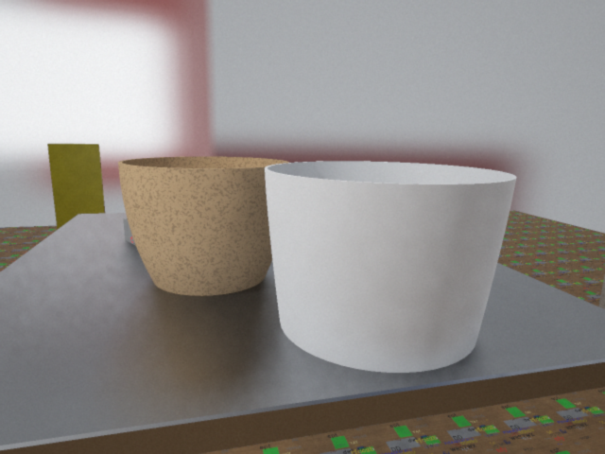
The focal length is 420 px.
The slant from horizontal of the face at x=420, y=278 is 84°.
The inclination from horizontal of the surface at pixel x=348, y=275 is 84°.
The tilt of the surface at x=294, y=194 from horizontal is 87°.
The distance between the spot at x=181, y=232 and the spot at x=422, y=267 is 26.8 cm.
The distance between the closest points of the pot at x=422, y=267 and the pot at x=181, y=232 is 1.9 cm.
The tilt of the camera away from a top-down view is 77°.
